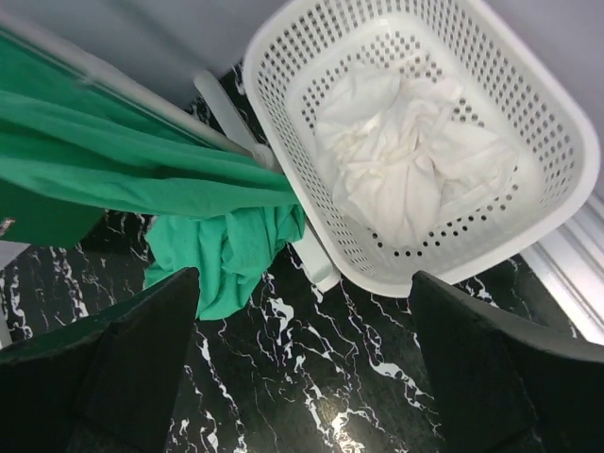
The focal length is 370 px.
**Question:** Which way, and how far, should the hand shift sideways to be centered on the white garment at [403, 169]?
**Answer:** Right by 103 mm

**Question:** how much further does the gripper need to advance to be level with the white perforated basket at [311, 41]
**Answer:** ~399 mm

**Question:** How far is the white garment from me, looking through this camera?
**Answer:** ~381 mm

**Question:** The white perforated basket, left of the hand or right of it?
**Answer:** Right

